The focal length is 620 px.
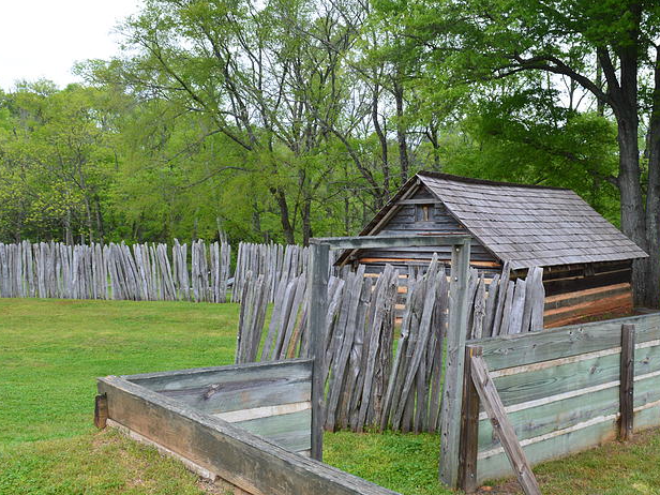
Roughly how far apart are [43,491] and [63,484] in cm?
9

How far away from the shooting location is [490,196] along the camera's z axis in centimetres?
1469

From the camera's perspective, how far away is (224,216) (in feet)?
120

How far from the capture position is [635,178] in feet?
60.1

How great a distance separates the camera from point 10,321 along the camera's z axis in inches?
618

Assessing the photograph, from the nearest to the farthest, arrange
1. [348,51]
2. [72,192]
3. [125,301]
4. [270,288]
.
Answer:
[270,288], [125,301], [348,51], [72,192]

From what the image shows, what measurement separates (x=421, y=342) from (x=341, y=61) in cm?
2453

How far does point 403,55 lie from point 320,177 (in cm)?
1067

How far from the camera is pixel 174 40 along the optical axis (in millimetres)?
28680

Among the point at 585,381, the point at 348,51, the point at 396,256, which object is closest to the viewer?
the point at 585,381

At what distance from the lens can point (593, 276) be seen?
15.6 meters

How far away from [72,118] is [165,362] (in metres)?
30.2

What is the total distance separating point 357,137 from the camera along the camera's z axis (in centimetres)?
3302

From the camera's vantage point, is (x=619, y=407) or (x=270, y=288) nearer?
(x=619, y=407)

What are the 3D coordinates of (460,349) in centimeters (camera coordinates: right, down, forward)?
(109, 85, 509)

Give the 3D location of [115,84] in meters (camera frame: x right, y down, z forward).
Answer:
(-9.24, -7.06, 27.28)

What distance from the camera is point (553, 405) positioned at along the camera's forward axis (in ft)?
17.9

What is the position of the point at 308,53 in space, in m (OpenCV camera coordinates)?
(-1.03, -9.39, 29.96)

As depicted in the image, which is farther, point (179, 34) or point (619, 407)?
point (179, 34)

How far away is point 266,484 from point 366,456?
11.1 ft

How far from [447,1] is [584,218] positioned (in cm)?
781

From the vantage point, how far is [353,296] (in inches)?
262

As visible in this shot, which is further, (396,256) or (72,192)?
(72,192)
